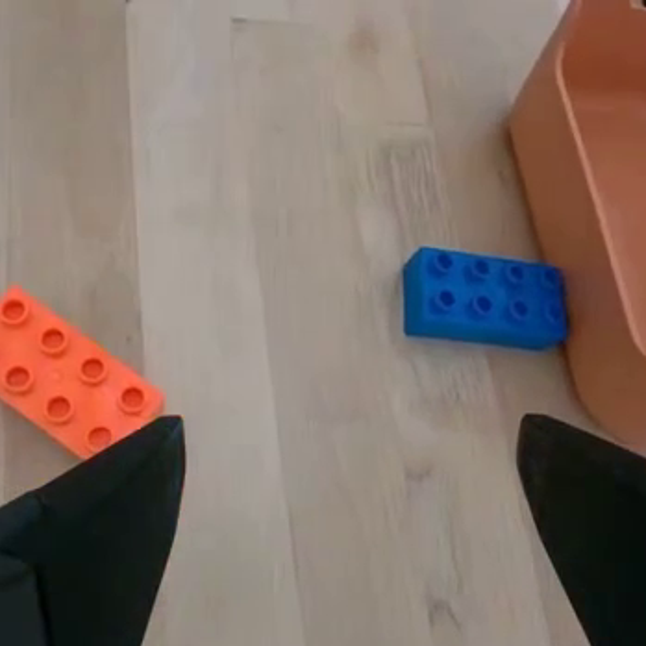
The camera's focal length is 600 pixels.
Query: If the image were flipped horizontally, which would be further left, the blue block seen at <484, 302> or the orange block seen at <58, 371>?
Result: The blue block.
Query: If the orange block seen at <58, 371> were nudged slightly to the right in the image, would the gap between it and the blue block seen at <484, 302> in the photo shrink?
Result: Yes.
